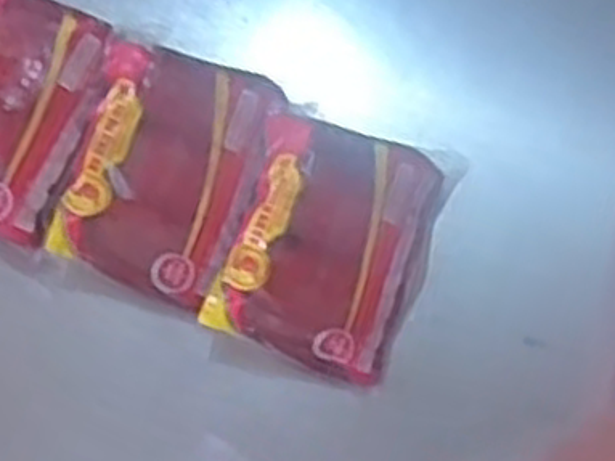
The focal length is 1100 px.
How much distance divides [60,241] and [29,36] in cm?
11.8

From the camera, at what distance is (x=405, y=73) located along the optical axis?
0.67m

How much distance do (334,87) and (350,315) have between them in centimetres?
15.9

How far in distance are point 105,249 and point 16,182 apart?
0.06m

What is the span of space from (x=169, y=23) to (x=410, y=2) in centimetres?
14.7

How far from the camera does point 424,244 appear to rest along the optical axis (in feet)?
2.00

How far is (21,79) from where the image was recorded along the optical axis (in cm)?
61.4

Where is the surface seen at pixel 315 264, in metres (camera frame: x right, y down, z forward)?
(0.004, 0.018, 0.585)

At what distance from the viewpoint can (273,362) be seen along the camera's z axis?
601 mm

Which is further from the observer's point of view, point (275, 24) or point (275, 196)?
point (275, 24)

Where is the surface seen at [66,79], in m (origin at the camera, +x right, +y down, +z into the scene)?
(-0.134, -0.085, 0.624)

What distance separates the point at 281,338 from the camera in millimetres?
589

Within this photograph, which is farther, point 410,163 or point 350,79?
point 350,79

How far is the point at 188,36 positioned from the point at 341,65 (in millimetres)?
94

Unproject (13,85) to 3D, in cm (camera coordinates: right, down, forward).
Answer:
(-16.0, -7.9, 61.3)

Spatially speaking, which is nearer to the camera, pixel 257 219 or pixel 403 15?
pixel 257 219

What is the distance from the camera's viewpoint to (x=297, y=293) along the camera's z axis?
58.4cm

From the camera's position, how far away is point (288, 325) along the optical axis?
0.58 meters

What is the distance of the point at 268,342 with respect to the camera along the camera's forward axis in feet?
1.94

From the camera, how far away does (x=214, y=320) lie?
1.937 ft

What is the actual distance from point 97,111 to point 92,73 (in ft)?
0.08
